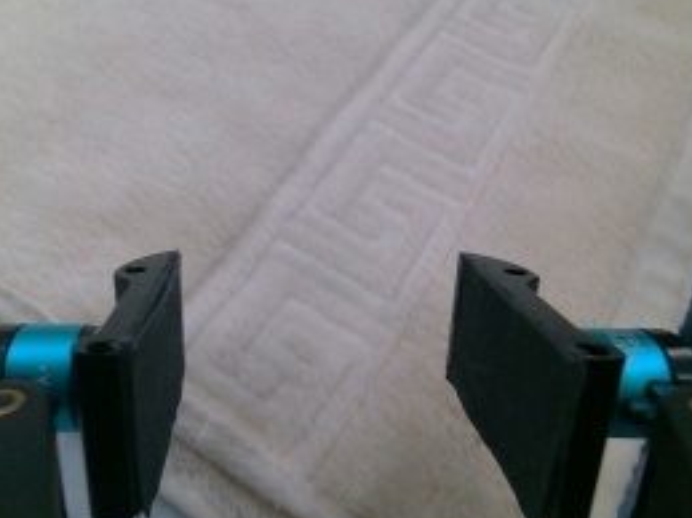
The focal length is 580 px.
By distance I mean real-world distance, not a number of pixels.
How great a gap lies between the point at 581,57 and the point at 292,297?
139 mm

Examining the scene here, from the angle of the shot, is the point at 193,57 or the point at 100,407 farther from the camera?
the point at 193,57

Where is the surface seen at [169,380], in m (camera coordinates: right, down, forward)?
(-0.027, 0.019, 0.087)

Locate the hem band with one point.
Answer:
(324, 391)

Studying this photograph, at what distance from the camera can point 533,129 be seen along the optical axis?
0.615 feet

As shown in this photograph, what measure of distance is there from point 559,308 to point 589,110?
77 mm

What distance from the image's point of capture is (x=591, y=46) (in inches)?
8.47

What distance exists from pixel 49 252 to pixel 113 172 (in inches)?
1.15

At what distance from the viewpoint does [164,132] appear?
0.528ft

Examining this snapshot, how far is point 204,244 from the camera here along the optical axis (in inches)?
5.67

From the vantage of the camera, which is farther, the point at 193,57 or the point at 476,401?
the point at 193,57

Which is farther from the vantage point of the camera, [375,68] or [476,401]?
[375,68]

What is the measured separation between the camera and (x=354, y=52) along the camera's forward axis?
7.60 inches

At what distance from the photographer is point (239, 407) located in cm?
12.4

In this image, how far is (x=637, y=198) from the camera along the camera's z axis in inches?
7.04

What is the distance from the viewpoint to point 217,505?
113 millimetres

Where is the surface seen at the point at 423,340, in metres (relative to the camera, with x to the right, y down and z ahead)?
(0.018, 0.019, 0.142)

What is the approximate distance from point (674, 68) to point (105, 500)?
22.5 cm
